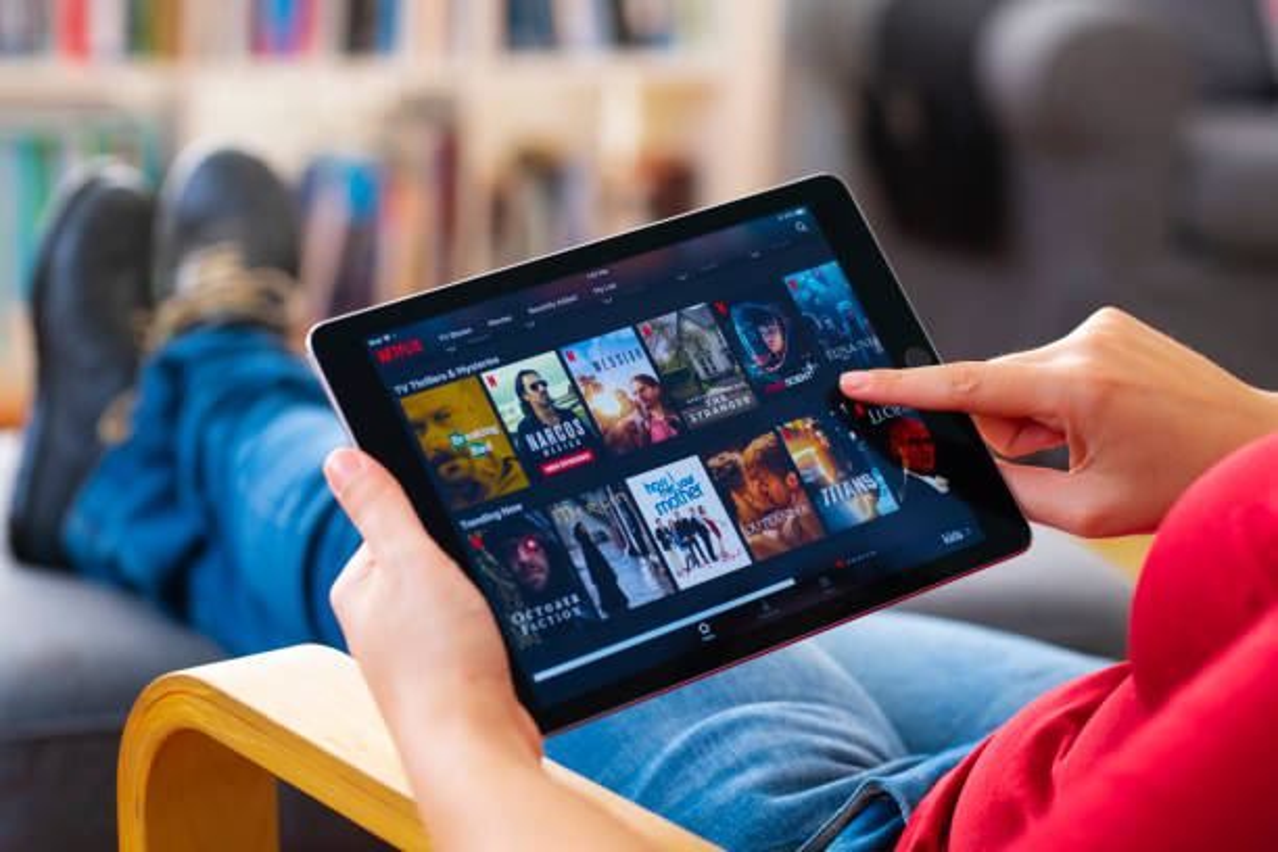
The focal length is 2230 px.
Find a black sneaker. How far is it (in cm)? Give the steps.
Location: (80, 343)
Endpoints: (38, 560), (117, 163)
Span in the image = sqrt((117 - 38)^2 + (560 - 163)^2) = 405 px
Actual span ≈ 26.2 cm
Depth = focal length * actual span / span in the image = 2230 * 26.2 / 405 = 144.3 cm
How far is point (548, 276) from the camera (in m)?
0.905
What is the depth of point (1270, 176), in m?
2.053
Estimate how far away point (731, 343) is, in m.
0.925
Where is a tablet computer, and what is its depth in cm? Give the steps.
Location: (673, 445)
Endpoints: (347, 427), (992, 464)
Span in the image = sqrt((992 - 347)^2 + (464 - 427)^2) = 646 px
Actual span ≈ 26.1 cm
Depth = focal length * actual span / span in the image = 2230 * 26.1 / 646 = 90.1 cm
